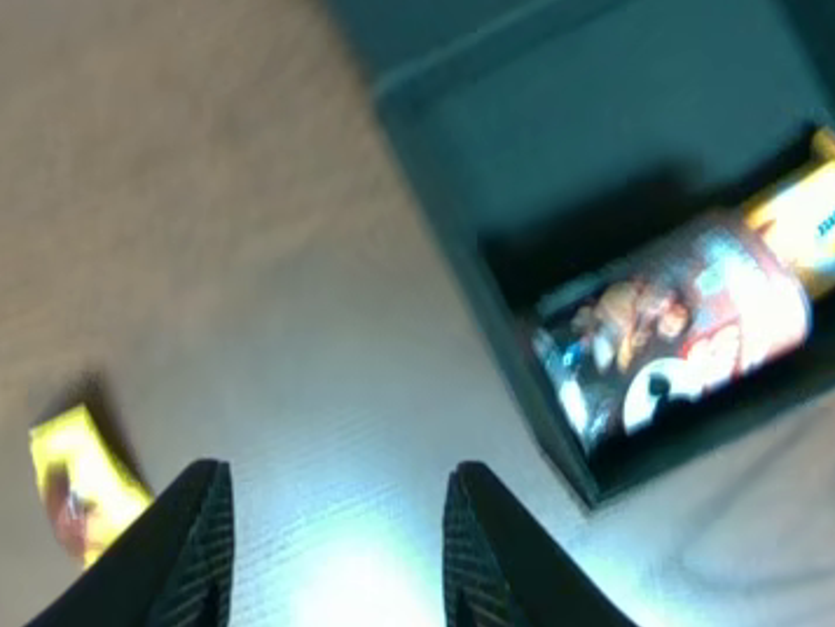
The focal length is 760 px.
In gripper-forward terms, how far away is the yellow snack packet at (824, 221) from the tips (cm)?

23.2 centimetres

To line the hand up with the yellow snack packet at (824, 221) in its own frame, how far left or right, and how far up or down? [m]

right 0.217 metres / down 0.071 metres

